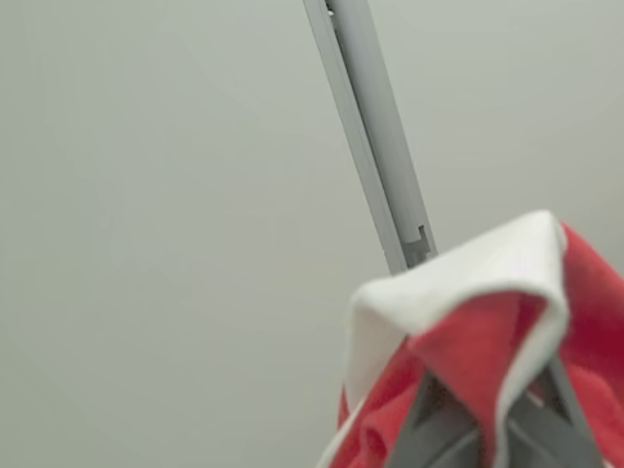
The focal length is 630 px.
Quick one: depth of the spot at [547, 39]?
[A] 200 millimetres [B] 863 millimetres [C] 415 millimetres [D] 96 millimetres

B

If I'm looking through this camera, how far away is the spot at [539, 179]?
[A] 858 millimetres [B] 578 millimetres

A

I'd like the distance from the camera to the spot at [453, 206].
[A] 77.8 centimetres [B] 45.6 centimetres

A

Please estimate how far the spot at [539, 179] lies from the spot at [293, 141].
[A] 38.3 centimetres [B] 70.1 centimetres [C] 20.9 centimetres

A

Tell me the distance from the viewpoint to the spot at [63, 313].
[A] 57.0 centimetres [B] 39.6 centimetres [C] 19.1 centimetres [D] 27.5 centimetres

A

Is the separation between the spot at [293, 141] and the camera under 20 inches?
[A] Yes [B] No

B

